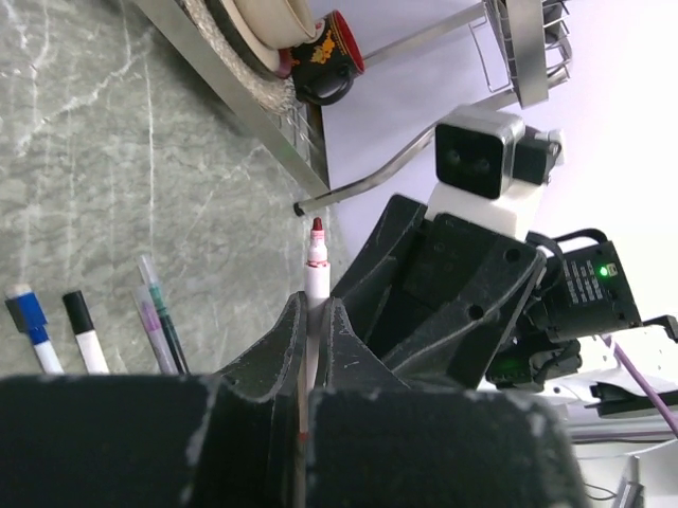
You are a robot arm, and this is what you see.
For this image, determine the depth of the spot at pixel <166, 283>. Tell me briefly.
=> About 0.378 metres from the camera.
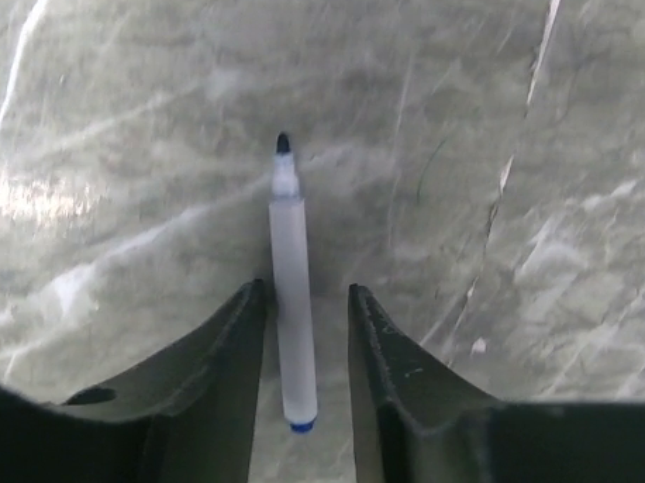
For this image, determine the depth of the spot at pixel <518, 176>. Tell me briefly.
=> About 0.157 metres from the camera.
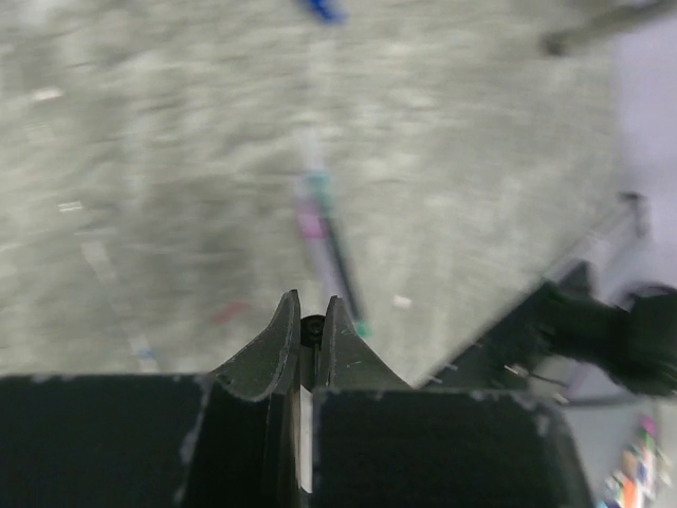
For this image, determine the depth of the spot at pixel <292, 363>. Tell me briefly.
=> About 0.086 metres from the camera.
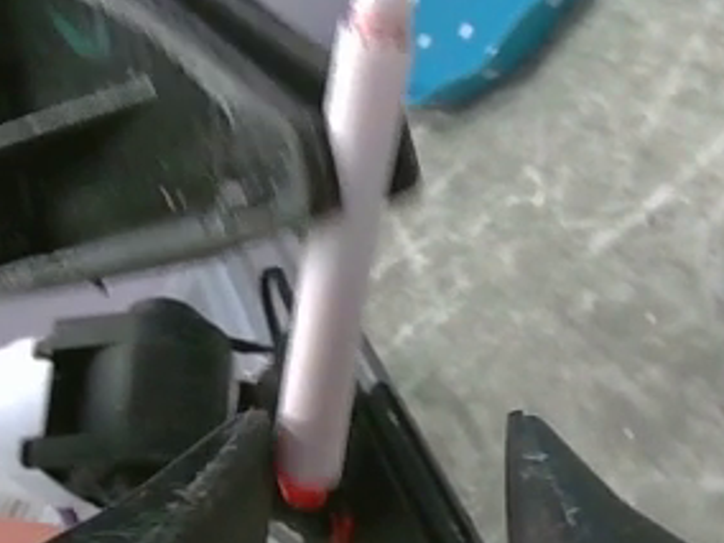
For this image, determine the depth of the spot at pixel <54, 65>. Tell me briefly.
=> About 0.162 metres from the camera.
